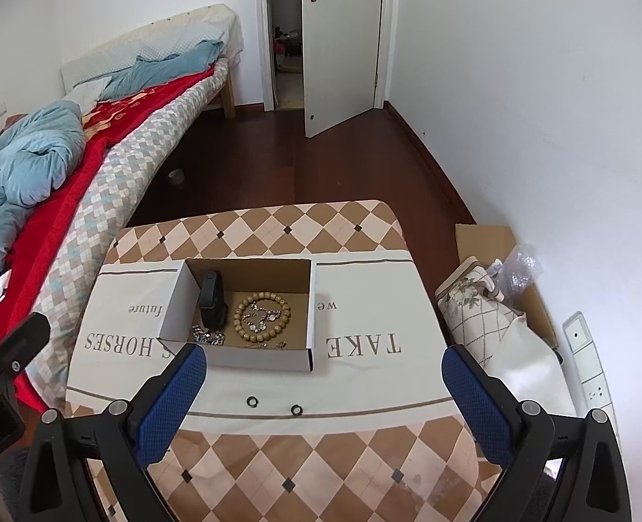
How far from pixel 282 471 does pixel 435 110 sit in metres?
1.57

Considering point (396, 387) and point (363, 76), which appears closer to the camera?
point (396, 387)

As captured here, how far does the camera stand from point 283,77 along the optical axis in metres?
2.73

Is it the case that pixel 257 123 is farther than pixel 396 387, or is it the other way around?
pixel 257 123

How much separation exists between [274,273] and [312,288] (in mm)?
71

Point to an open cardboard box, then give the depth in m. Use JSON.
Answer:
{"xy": [261, 357], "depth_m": 0.295}

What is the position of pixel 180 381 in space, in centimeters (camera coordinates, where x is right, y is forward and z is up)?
(-4.8, 8.3, -4.1)

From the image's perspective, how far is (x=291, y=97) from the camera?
222.0 centimetres

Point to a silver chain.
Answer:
(209, 337)

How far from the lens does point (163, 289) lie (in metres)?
0.40

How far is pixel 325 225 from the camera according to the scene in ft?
1.62

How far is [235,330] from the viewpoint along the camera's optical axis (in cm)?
36.4

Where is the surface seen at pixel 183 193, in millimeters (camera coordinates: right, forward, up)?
(-706, 1314, 346)

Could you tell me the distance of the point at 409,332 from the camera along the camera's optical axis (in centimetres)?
36.3

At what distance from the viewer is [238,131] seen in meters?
1.77

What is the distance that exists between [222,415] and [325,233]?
0.32 m

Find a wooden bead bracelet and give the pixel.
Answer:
(285, 318)

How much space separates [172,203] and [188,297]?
3.649ft

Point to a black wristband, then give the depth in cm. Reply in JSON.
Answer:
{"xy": [212, 302], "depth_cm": 33.8}

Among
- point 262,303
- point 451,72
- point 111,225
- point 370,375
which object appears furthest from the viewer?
point 451,72

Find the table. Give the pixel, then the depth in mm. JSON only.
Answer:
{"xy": [307, 473], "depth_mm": 248}

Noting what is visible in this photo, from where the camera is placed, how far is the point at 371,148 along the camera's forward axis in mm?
1583
